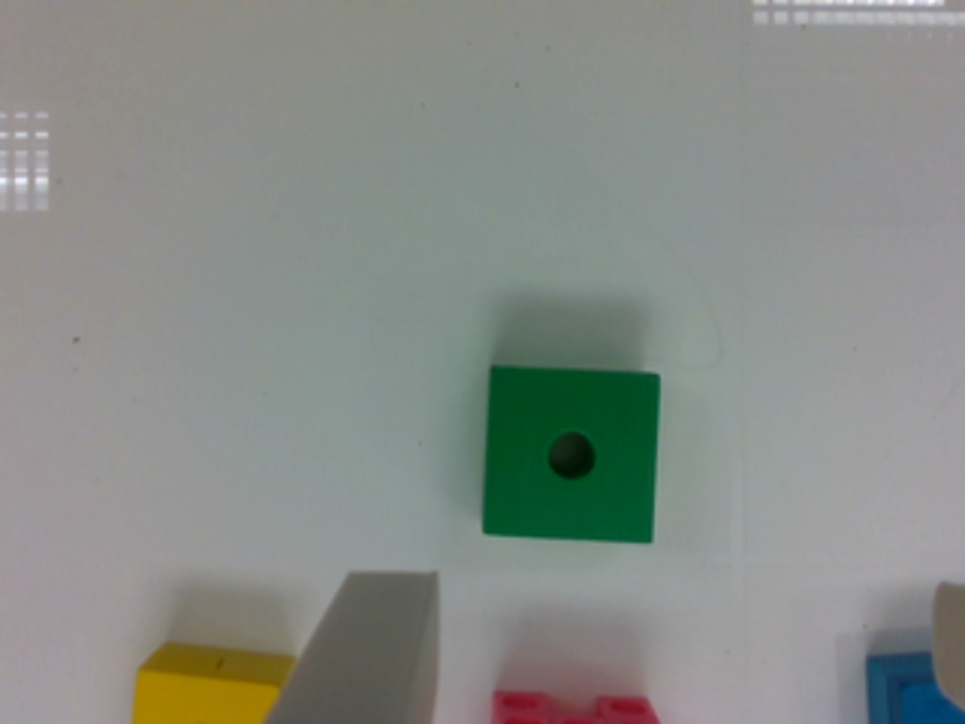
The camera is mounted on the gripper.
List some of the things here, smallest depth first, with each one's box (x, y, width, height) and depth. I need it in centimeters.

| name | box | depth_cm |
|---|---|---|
| yellow block | [133, 643, 163, 81] | 32.5 |
| blue block | [865, 652, 100, 72] | 32.7 |
| green block | [482, 368, 178, 175] | 33.8 |

